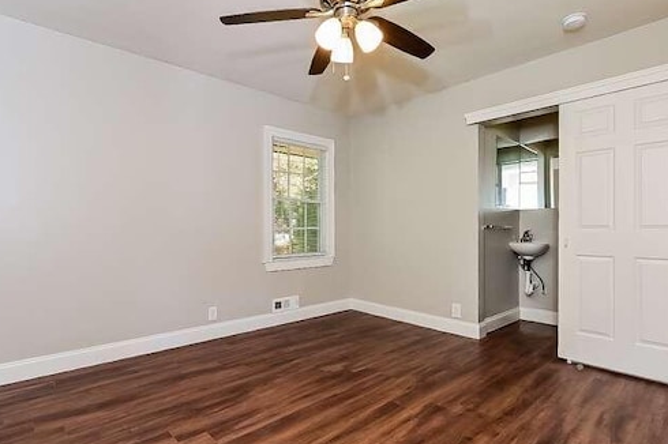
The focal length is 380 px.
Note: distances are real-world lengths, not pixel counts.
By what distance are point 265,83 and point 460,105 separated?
6.73ft

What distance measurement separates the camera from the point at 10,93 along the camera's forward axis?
106 inches

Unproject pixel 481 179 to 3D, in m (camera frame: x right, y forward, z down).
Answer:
(1.50, 3.95, -0.43)

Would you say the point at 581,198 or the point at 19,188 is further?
the point at 581,198

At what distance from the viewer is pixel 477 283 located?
3913mm

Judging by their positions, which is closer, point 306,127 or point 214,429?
point 214,429

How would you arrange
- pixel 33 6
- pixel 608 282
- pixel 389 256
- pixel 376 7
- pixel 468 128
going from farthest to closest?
pixel 389 256 > pixel 468 128 > pixel 608 282 > pixel 33 6 > pixel 376 7

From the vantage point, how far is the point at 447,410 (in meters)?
2.38

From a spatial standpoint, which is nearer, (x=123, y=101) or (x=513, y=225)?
(x=123, y=101)

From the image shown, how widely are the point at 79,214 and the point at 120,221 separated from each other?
31 cm

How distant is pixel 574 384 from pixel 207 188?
3508 millimetres

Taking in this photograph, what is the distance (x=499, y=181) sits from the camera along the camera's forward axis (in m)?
4.52

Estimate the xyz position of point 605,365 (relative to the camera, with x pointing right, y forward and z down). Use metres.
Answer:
(2.14, 3.06, 1.13)

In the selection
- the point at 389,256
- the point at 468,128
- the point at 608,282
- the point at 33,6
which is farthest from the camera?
the point at 389,256

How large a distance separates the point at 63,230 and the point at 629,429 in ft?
13.2

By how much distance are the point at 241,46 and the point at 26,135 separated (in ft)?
5.82

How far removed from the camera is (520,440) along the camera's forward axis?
2.06 m

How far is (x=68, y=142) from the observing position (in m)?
2.96

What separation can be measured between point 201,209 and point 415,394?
2539 mm

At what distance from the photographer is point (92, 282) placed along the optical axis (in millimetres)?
3043

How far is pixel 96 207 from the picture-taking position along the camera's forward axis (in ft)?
10.1

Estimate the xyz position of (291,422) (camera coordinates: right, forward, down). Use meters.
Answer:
(-0.25, 2.21, 1.18)

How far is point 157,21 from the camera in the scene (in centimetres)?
280
